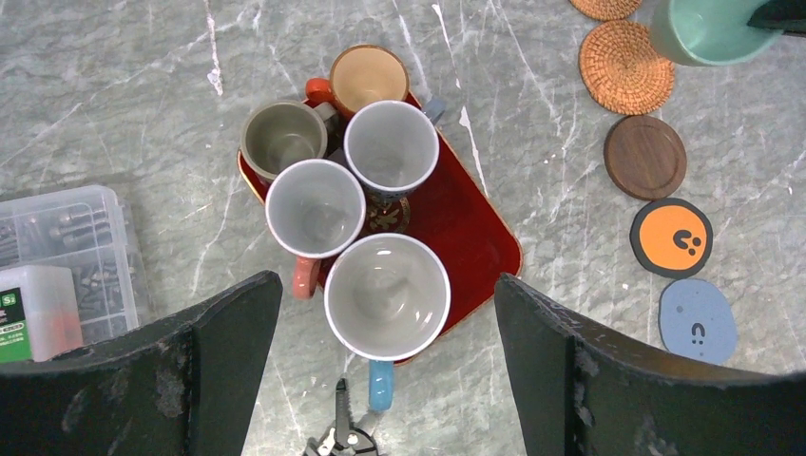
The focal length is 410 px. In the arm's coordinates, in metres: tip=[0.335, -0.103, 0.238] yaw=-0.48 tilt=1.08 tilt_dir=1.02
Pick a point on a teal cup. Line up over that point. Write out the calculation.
Teal cup: at (703, 35)
Going straight down, the gripper lands at: (361, 296)
Gap right in the image ~ 0.285 m
Gap up in the image ~ 0.226 m
Image right, in the arm's axes = (cos(yaw), sin(yaw)) = (cos(-0.48), sin(-0.48)) = (0.887, -0.462)
Image up, in the arm's axes = (-sin(yaw), cos(yaw)) = (0.462, 0.887)
Move = gap right * image right + gap up * image up = 0.285 * (0.887, -0.462) + 0.226 * (0.462, 0.887) = (0.357, 0.069) m
Target = tip + move = (0.335, -0.103) + (0.357, 0.069) = (0.692, -0.034) m
Length of the move = sqrt(0.357**2 + 0.069**2) = 0.364 m
Lined up to begin with (within 0.02 m)? 0.364 >= 0.02, so no
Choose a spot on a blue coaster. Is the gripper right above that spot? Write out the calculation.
Blue coaster: at (695, 315)
Going straight down, the gripper lands at: (361, 296)
Gap right in the image ~ 0.331 m
Gap up in the image ~ -0.014 m
Image right, in the arm's axes = (cos(yaw), sin(yaw)) = (cos(-0.48), sin(-0.48)) = (0.887, -0.462)
Image up, in the arm's axes = (-sin(yaw), cos(yaw)) = (0.462, 0.887)
Move = gap right * image right + gap up * image up = 0.331 * (0.887, -0.462) + (-0.014) * (0.462, 0.887) = (0.287, -0.165) m
Target = tip + move = (0.335, -0.103) + (0.287, -0.165) = (0.622, -0.268) m
Length of the move = sqrt(0.287**2 + (-0.165)**2) = 0.331 m
Lined up (within 0.02 m)? 0.331 >= 0.02, so no
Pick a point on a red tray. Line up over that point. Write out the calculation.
Red tray: at (457, 223)
Going straight down, the gripper lands at: (361, 296)
Gap right in the image ~ 0.088 m
Gap up in the image ~ 0.069 m
Image right, in the arm's axes = (cos(yaw), sin(yaw)) = (cos(-0.48), sin(-0.48)) = (0.887, -0.462)
Image up, in the arm's axes = (-sin(yaw), cos(yaw)) = (0.462, 0.887)
Move = gap right * image right + gap up * image up = 0.088 * (0.887, -0.462) + 0.069 * (0.462, 0.887) = (0.110, 0.021) m
Target = tip + move = (0.335, -0.103) + (0.110, 0.021) = (0.445, -0.082) m
Length of the move = sqrt(0.110**2 + 0.021**2) = 0.112 m
Lined up to begin with (within 0.02 m)? 0.112 >= 0.02, so no
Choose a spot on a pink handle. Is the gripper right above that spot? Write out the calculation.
Pink handle: at (306, 271)
Going straight down, the gripper lands at: (361, 296)
Gap right in the image ~ -0.042 m
Gap up in the image ~ 0.015 m
Image right, in the arm's axes = (cos(yaw), sin(yaw)) = (cos(-0.48), sin(-0.48)) = (0.887, -0.462)
Image up, in the arm's axes = (-sin(yaw), cos(yaw)) = (0.462, 0.887)
Move = gap right * image right + gap up * image up = -0.042 * (0.887, -0.462) + 0.015 * (0.462, 0.887) = (-0.030, 0.033) m
Target = tip + move = (0.335, -0.103) + (-0.030, 0.033) = (0.305, -0.070) m
Length of the move = sqrt((-0.030)**2 + 0.033**2) = 0.045 m
Lined up (within 0.02 m)? 0.045 >= 0.02, so no
